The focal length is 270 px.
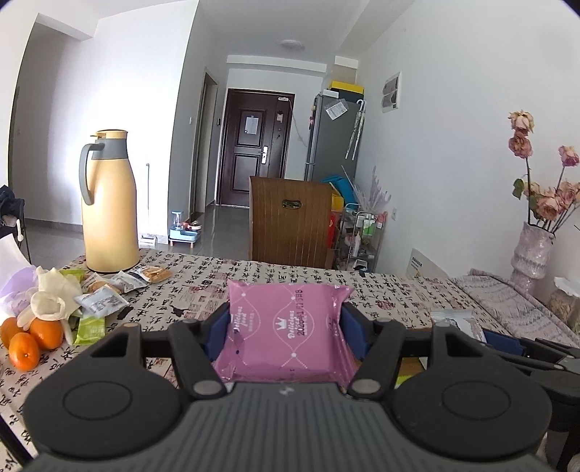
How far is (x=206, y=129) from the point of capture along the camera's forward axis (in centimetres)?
362.8

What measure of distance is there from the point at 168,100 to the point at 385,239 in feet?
7.858

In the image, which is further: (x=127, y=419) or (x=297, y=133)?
(x=297, y=133)

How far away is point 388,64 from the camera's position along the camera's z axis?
205.6 centimetres

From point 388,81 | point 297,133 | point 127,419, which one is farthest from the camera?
point 297,133

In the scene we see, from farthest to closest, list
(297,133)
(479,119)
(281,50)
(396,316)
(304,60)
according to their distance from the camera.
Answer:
1. (297,133)
2. (304,60)
3. (281,50)
4. (479,119)
5. (396,316)

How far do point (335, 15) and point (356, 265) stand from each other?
2.646 meters

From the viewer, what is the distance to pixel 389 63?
200.4cm

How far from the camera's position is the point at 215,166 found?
4.370 meters

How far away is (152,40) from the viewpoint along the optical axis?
1976mm

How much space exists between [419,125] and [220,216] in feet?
10.120

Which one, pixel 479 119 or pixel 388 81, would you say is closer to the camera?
pixel 479 119

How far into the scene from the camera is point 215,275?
59.1 cm

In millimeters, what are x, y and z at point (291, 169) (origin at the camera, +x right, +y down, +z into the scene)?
(76, -1274, 4632)

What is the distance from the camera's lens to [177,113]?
92.34 inches

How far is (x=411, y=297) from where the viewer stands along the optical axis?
596mm

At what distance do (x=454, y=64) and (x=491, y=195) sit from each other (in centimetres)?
83.6

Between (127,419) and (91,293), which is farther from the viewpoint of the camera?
(91,293)

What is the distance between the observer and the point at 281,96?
423.1 centimetres

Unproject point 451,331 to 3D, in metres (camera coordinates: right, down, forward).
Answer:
(0.060, 0.033, 0.082)

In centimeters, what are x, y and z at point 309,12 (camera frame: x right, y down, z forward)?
(23.4, -250.6, 216.4)

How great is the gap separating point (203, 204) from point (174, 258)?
3437mm

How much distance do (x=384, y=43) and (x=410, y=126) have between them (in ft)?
4.206
